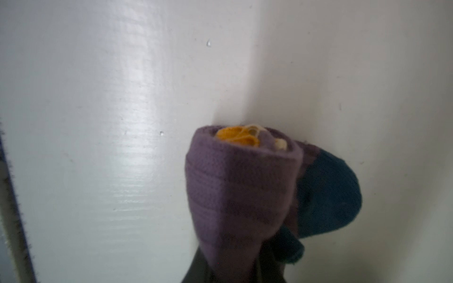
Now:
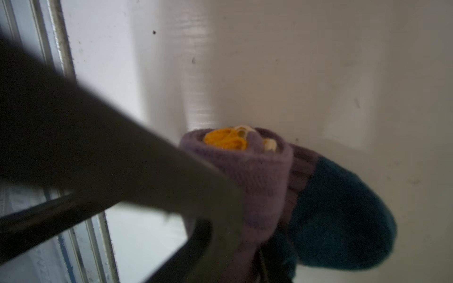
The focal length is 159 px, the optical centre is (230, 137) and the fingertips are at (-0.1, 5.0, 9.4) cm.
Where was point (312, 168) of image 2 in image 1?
[313, 159]
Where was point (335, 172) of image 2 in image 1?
[331, 160]
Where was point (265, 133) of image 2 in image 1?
[275, 133]
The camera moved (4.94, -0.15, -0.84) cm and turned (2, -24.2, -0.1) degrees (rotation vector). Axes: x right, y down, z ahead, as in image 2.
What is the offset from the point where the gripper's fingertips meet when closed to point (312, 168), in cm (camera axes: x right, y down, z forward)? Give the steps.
In image 1: (313, 159)
Lens distortion: small
With the camera's turn undone = (313, 159) rotated by (-2, 24.2, 0.1) degrees = (433, 176)
Disparity in x = 433 - 312 = 121 px
Pixels from centre = 433 - 230 = 203 px
Depth = (focal length × move right - pixels from centre × move ahead) / disparity = (159 × 4.94 - 203 × (-0.84)) / 121 = (785.46 - (-170.52)) / 121 = 955.98 / 121 = 7.9 cm
Right of the camera = (x - centre x) × depth / focal length = (312 - 230) × 7.9 / 159 = 4.1 cm
Down from the camera = (y - centre y) × depth / focal length = (168 - 137) × 7.9 / 159 = 1.5 cm
Offset = (right, down, depth) - fingertips = (4.1, 1.5, 7.9) - (-0.1, 5.0, 9.4) = (4.2, -3.5, -1.5) cm
If I closed now, would that point be between the fingertips? no
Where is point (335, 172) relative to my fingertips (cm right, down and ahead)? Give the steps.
In image 1: (331, 160)
Lens distortion: small
With the camera's turn undone = (331, 160) rotated by (-2, 24.2, 0.1) degrees = (473, 180)
Disparity in x = 473 - 335 = 138 px
Pixels from centre = 473 - 230 = 243 px
Depth = (focal length × move right - pixels from centre × move ahead) / disparity = (159 × 4.94 - 243 × (-0.84)) / 138 = (785.46 - (-204.12)) / 138 = 989.58 / 138 = 7.2 cm
Right of the camera = (x - centre x) × depth / focal length = (335 - 230) × 7.2 / 159 = 4.8 cm
Down from the camera = (y - centre y) × depth / focal length = (172 - 137) × 7.2 / 159 = 1.6 cm
Offset = (right, down, depth) - fingertips = (4.8, 1.6, 7.2) - (-0.1, 5.0, 9.4) = (4.9, -3.4, -2.2) cm
If I closed now, would that point be between the fingertips? no
